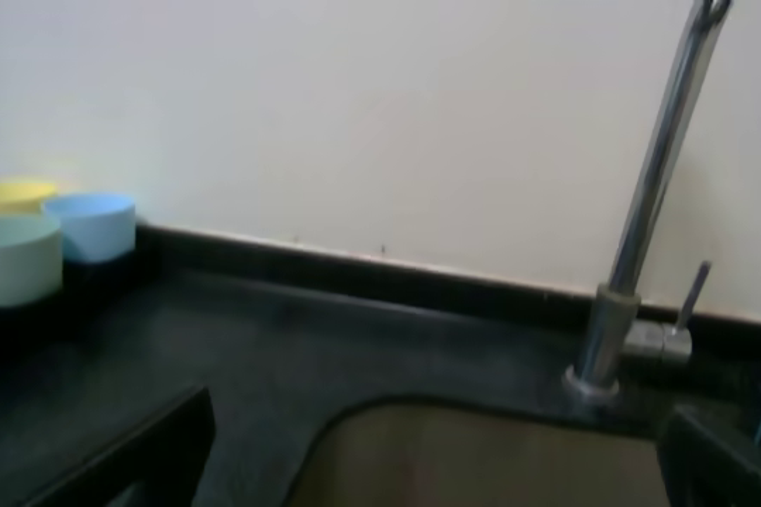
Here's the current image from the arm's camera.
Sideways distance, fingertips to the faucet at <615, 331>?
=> Something like 15.2 cm to the right.
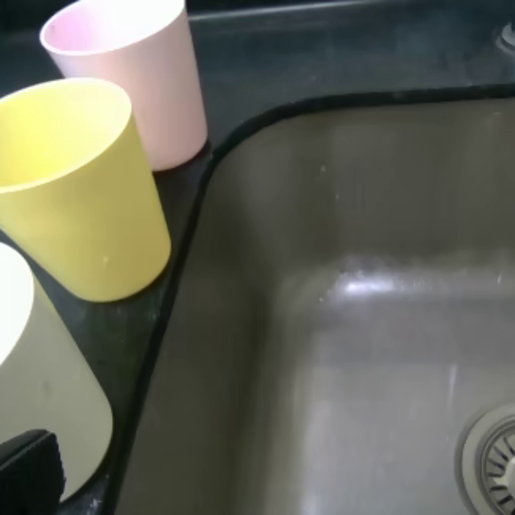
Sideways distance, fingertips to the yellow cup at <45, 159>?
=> Something like 13.0 cm to the left.
